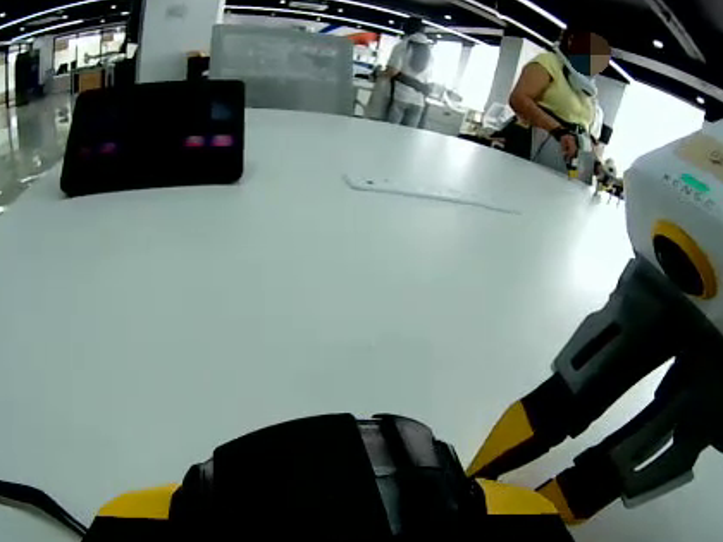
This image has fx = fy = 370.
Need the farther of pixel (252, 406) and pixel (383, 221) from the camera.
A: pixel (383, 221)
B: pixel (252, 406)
A: pixel (383, 221)
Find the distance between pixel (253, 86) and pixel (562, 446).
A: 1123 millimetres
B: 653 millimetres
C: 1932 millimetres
A: 1123 millimetres
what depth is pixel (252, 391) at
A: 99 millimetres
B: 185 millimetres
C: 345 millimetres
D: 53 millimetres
B: 185 millimetres
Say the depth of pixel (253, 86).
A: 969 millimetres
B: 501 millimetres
A: 969 millimetres
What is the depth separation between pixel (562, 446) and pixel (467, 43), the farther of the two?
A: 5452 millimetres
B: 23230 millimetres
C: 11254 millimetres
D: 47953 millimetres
A: 5452 millimetres
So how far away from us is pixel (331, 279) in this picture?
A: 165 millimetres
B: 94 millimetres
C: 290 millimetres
C: 290 millimetres
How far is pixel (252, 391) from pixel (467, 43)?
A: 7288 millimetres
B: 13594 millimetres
A: 7288 millimetres
